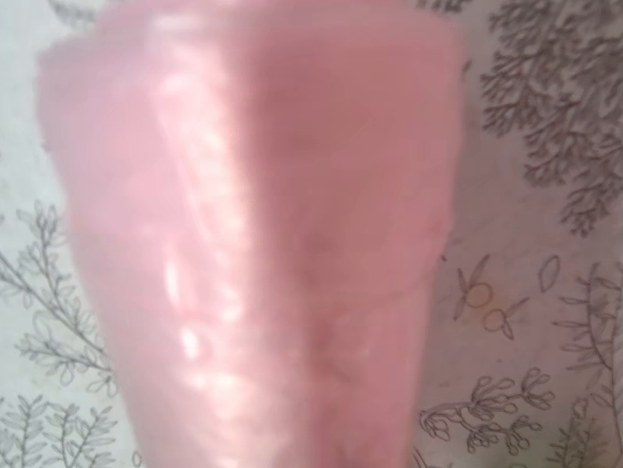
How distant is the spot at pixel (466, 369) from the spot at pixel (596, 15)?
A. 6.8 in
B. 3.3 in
B. 3.3 in

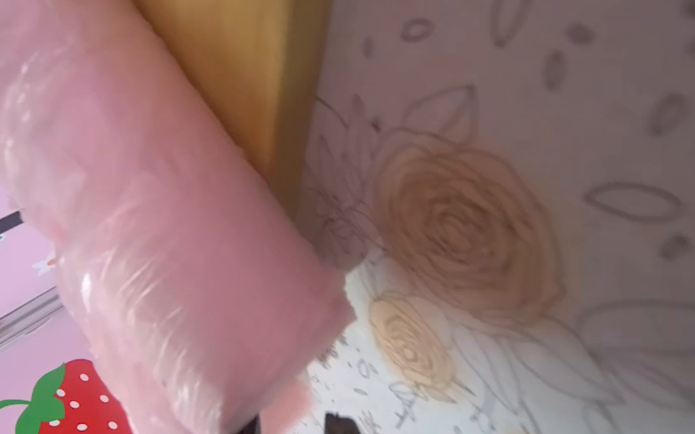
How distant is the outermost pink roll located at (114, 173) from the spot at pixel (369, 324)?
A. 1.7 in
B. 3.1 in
B. 3.1 in

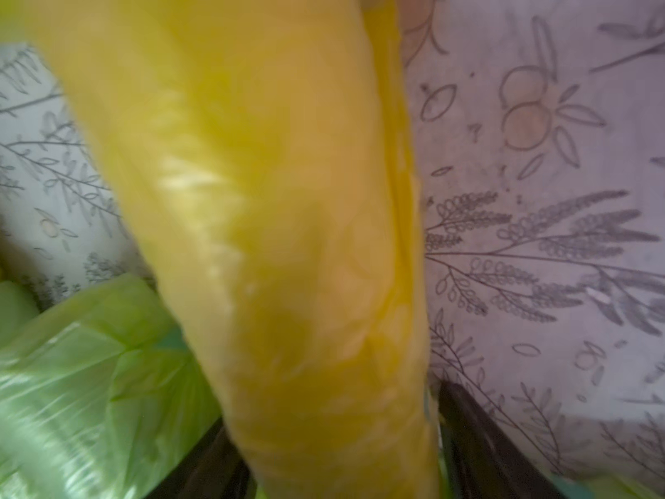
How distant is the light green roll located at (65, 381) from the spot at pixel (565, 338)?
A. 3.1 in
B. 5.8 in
B. 5.8 in

